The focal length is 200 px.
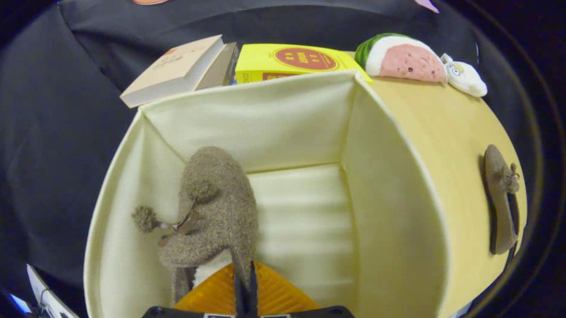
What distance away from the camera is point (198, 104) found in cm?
14.3

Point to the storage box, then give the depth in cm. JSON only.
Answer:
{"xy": [392, 210], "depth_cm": 11.3}

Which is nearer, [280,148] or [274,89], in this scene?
[274,89]

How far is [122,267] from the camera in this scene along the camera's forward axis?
0.079 m

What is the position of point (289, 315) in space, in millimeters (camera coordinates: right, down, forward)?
(7, 73, 55)

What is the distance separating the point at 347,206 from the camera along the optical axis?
0.211m

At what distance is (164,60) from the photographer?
34.2 cm

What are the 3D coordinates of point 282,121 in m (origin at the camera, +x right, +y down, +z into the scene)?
(0.000, -0.037, 0.166)

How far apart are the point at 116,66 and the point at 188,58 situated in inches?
21.43

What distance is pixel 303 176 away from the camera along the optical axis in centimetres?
23.7

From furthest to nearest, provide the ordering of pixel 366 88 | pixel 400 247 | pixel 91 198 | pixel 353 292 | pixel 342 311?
pixel 91 198
pixel 353 292
pixel 366 88
pixel 400 247
pixel 342 311

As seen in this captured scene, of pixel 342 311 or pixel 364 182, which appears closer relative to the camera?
pixel 342 311

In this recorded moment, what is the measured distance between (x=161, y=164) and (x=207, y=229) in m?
0.088

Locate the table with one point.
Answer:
(447, 131)

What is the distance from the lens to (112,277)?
6.5cm

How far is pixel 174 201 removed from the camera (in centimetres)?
16.5

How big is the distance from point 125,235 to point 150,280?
1.99 inches

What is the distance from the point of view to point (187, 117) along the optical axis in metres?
0.151

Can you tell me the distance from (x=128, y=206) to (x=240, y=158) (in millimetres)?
125
